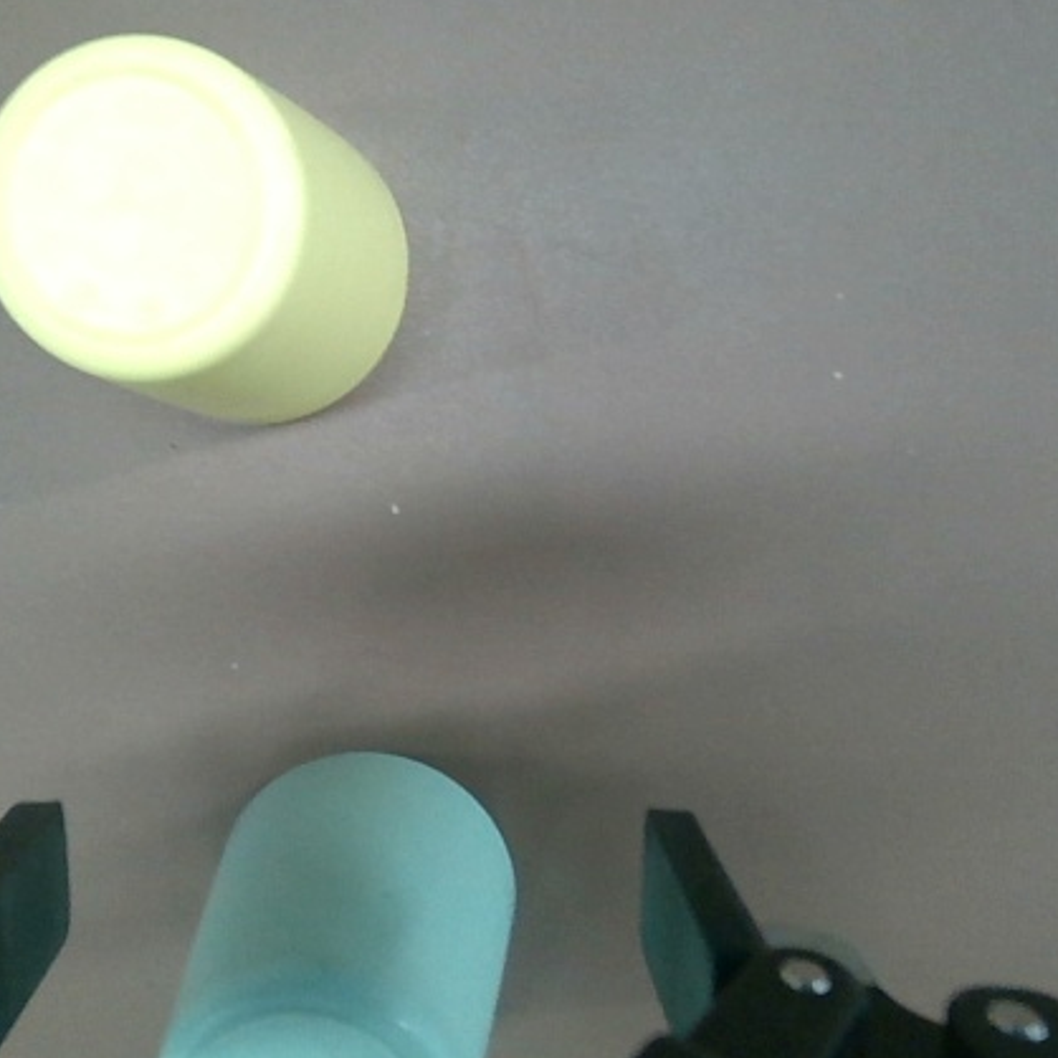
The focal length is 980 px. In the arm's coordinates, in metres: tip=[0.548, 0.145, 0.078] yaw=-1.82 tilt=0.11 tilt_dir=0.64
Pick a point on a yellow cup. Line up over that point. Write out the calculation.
Yellow cup: at (183, 221)
Spot straight below the gripper: (410, 697)
Gap right in the image ~ -0.028 m
Gap up in the image ~ 0.101 m
Image right, in the arm's axes = (cos(yaw), sin(yaw)) = (cos(-1.82), sin(-1.82)) = (-0.247, -0.969)
Image up, in the arm's axes = (-sin(yaw), cos(yaw)) = (0.969, -0.247)
Move = gap right * image right + gap up * image up = -0.028 * (-0.247, -0.969) + 0.101 * (0.969, -0.247) = (0.105, 0.002) m
Target = tip + move = (0.548, 0.145) + (0.105, 0.002) = (0.653, 0.147) m
Length of the move = sqrt(0.105**2 + 0.002**2) = 0.105 m
Already lined up (within 0.02 m)? 0.105 >= 0.02, so no
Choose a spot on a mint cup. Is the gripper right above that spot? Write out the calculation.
Mint cup: at (360, 917)
Spot straight below the gripper: (410, 697)
Gap right in the image ~ -0.005 m
Gap up in the image ~ -0.025 m
Image right, in the arm's axes = (cos(yaw), sin(yaw)) = (cos(-1.82), sin(-1.82)) = (-0.247, -0.969)
Image up, in the arm's axes = (-sin(yaw), cos(yaw)) = (0.969, -0.247)
Move = gap right * image right + gap up * image up = -0.005 * (-0.247, -0.969) + (-0.025) * (0.969, -0.247) = (-0.023, 0.011) m
Target = tip + move = (0.548, 0.145) + (-0.023, 0.011) = (0.525, 0.156) m
Length of the move = sqrt((-0.023)**2 + 0.011**2) = 0.025 m
Lined up (within 0.02 m)? 0.025 >= 0.02, so no
